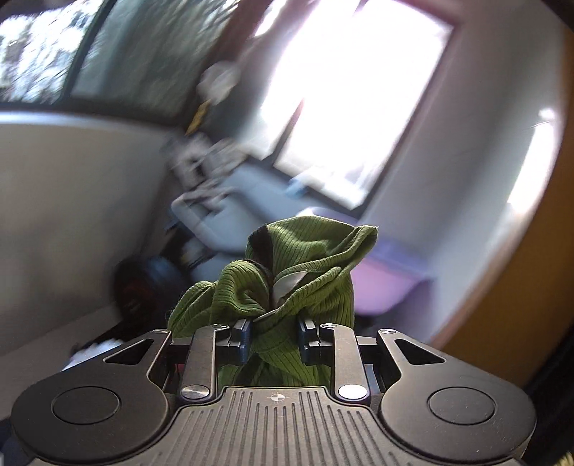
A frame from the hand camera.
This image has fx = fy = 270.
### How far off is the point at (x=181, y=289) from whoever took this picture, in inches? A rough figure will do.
About 36 inches from the camera.

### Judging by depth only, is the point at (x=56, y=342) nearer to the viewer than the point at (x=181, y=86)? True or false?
True.

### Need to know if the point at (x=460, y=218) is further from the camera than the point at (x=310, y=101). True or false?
False.

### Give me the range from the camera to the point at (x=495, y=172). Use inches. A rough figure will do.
25 inches, roughly.

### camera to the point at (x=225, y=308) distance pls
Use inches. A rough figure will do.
Somewhere near 5 inches.

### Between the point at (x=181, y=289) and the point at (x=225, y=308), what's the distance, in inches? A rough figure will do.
My estimate is 34 inches.

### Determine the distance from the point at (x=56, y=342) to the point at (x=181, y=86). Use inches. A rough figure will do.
It's about 55 inches.

